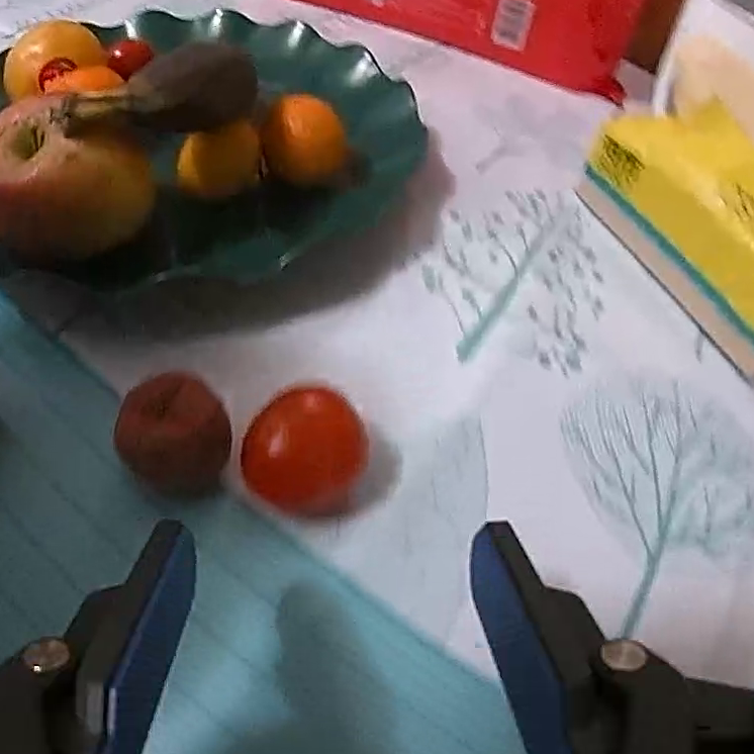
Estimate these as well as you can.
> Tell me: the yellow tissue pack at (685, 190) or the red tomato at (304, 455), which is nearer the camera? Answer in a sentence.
The red tomato is closest.
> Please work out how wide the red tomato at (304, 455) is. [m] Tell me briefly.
About 0.032 m across.
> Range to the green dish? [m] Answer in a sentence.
I'd say 0.227 m.
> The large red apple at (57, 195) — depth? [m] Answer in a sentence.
It's 0.172 m away.
